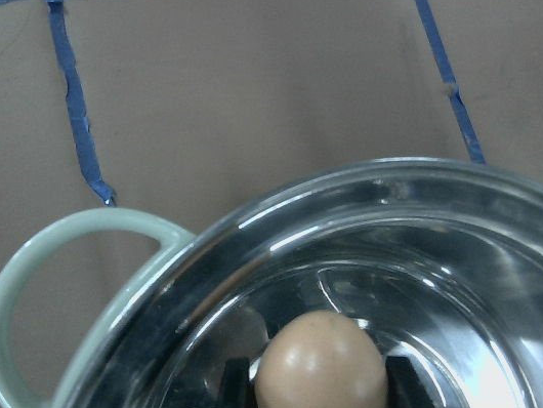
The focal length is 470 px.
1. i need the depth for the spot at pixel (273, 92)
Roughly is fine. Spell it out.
Thirty centimetres.
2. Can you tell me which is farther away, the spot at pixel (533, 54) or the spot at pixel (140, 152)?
The spot at pixel (533, 54).
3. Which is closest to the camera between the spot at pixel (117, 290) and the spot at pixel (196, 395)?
The spot at pixel (196, 395).
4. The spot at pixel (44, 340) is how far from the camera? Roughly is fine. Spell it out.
Twenty-five centimetres.
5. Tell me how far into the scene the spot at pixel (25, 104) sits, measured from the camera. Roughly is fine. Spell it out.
Twenty-seven centimetres.
